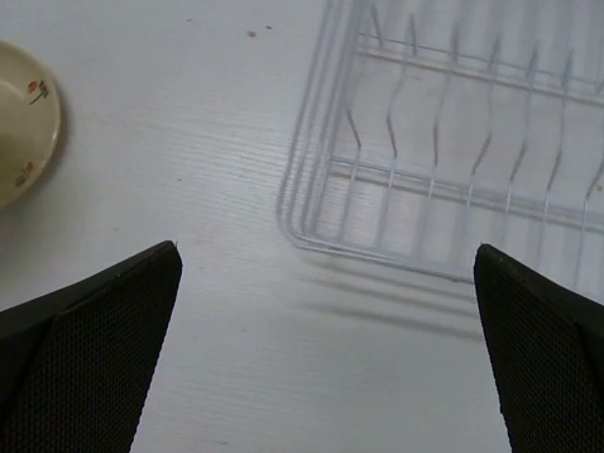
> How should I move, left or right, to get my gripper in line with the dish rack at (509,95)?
right
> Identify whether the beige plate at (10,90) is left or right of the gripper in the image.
left
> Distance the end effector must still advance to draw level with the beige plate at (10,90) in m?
0.245
